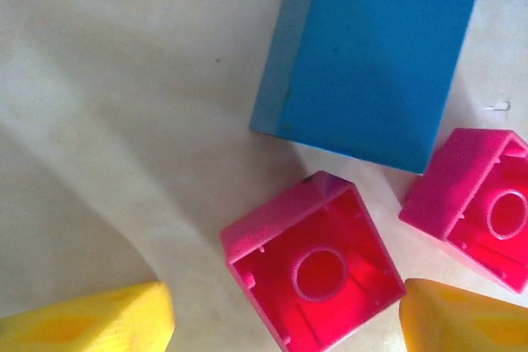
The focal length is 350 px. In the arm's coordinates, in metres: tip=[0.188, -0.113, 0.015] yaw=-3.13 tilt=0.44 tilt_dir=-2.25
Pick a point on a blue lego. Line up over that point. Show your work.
Blue lego: pixel (372, 22)
Where the gripper would land: (283, 295)
Gap right in the picture ≈ 0.009 m
Gap up in the picture ≈ 0.063 m
Picture right, in the arm's axes = (cos(yaw), sin(yaw)) = (cos(-3.13), sin(-3.13)) = (-1.000, -0.012)
Picture up, in the arm's axes = (-sin(yaw), cos(yaw)) = (0.012, -1.000)
Move = gap right × picture right + gap up × picture up = 0.009 × (-1.000, -0.012) + 0.063 × (0.012, -1.000) = (-0.008, -0.063) m
New position = tip + move = (0.188, -0.113) + (-0.008, -0.063) = (0.180, -0.176) m
Length of the move = √((-0.008)² + (-0.063)²) = 0.064 m
Already lined up (within 0.02 m)? 0.064 ≥ 0.02, so no
